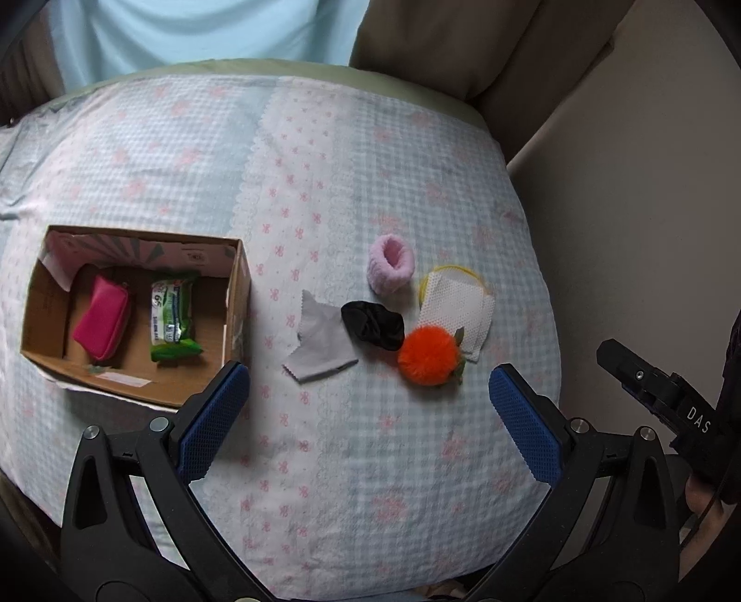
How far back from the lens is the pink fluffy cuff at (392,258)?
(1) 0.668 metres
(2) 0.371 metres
(2) 0.371 metres

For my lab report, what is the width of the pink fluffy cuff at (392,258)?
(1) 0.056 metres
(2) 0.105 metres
(1) 0.056 metres

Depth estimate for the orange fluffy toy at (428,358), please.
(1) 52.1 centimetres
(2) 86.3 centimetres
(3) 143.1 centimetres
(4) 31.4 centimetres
(4) 31.4 centimetres

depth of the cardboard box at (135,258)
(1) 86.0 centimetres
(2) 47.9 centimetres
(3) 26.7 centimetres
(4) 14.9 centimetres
(3) 26.7 centimetres

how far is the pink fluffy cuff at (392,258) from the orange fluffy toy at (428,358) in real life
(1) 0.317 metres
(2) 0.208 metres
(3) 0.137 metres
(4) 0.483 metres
(3) 0.137 metres

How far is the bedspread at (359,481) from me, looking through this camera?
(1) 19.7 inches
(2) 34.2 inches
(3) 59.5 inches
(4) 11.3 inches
(4) 11.3 inches

